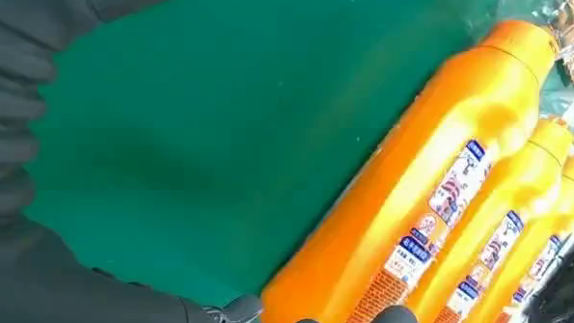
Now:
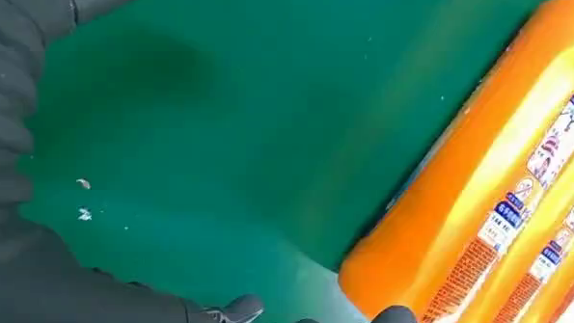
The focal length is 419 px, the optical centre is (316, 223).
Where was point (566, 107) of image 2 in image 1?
[463, 152]
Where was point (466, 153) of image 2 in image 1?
[374, 191]
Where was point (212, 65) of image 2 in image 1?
[119, 99]
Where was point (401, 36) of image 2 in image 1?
[312, 82]
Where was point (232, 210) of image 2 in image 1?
[143, 236]
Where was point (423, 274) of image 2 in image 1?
[332, 303]
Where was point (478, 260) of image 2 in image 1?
[386, 292]
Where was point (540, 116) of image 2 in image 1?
[440, 159]
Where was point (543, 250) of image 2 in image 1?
[460, 284]
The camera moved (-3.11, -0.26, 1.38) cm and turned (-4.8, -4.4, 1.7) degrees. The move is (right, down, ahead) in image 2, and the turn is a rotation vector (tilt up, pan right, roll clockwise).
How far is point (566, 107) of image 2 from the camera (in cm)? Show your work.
Same point in image 1: (463, 152)
Lens distortion: small
Without the rotation = (463, 152) rotated by (4.8, 4.4, -1.7) degrees = (501, 107)
Disparity in x = 501 - 566 = -65 px
Pixels from centre = 501 - 316 = 185 px
Depth = (focal length * move right - pixels from centre * move ahead) / disparity = (419 * (-3.11) - 185 * 1.38) / (-65) = (-1303.09 - 255.3) / (-65) = -1558.39 / (-65) = 24.0 cm
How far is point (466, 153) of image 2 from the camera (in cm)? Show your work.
Same point in image 1: (374, 191)
Lens distortion: small
Without the rotation = (374, 191) rotated by (4.8, 4.4, -1.7) degrees = (406, 152)
Disparity in x = 406 - 466 = -60 px
Pixels from centre = 406 - 316 = 90 px
Depth = (focal length * move right - pixels from centre * move ahead) / disparity = (419 * (-3.11) - 90 * 1.38) / (-60) = (-1303.09 - 124.2) / (-60) = -1427.29 / (-60) = 23.8 cm
